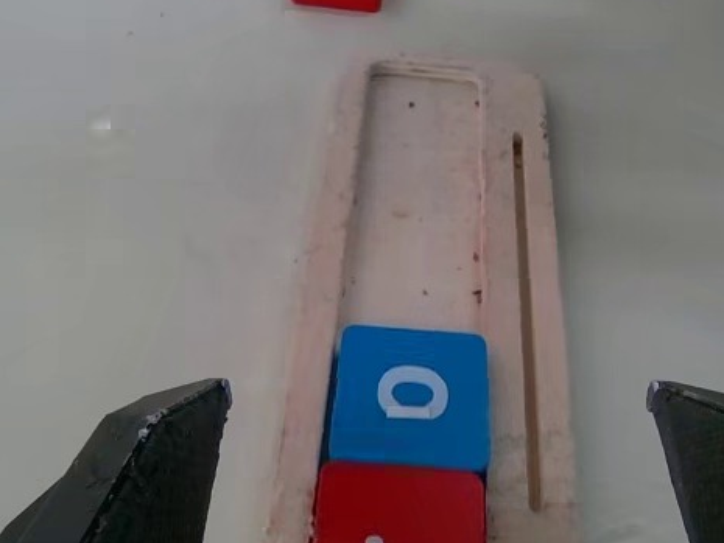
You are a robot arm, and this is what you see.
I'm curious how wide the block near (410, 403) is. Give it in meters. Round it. ~0.03 meters
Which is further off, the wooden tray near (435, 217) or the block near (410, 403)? The wooden tray
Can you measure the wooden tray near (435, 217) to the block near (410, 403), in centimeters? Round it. ~6 centimeters
